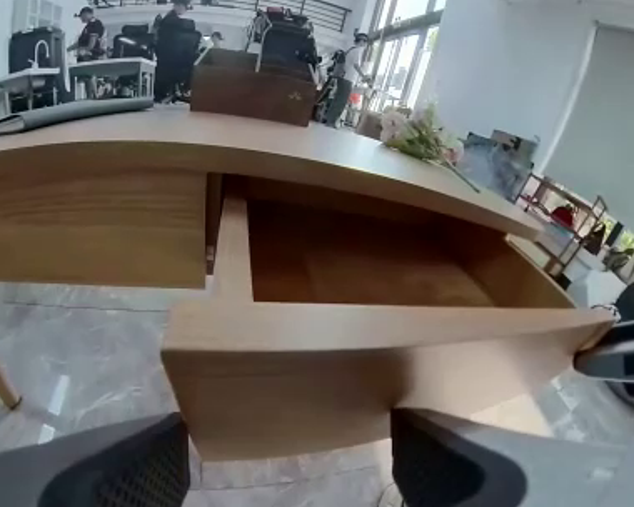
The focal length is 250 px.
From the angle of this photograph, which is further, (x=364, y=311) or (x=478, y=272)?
(x=478, y=272)

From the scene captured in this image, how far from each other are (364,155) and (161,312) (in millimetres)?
571

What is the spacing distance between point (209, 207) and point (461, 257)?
0.331 metres

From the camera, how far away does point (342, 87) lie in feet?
11.267

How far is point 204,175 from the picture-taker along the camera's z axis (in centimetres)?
16.3

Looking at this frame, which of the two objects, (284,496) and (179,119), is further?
(284,496)

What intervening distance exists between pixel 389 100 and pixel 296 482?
17.908ft

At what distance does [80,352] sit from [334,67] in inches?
165.16

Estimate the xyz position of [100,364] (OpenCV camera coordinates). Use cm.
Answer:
(-43.8, 21.5, 37.4)

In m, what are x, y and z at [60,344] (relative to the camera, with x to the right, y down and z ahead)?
(-0.559, 0.182, 0.369)

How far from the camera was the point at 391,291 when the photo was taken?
0.564 ft

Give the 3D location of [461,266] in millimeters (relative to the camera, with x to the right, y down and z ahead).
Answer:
(204, 14, 335)

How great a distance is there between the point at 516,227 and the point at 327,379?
26.3 centimetres

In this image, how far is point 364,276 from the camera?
0.178 meters

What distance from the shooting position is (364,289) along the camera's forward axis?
0.164 m

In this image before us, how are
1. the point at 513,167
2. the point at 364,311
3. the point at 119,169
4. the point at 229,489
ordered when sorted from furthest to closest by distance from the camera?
the point at 513,167, the point at 229,489, the point at 119,169, the point at 364,311

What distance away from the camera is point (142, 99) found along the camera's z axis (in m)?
0.283

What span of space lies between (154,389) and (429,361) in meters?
0.512

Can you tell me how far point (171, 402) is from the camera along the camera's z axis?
1.205ft

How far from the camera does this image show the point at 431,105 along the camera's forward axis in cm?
45.5

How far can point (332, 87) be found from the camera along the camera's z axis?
348.7cm

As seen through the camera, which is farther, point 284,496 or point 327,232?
point 284,496

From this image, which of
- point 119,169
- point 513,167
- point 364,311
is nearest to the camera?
point 364,311
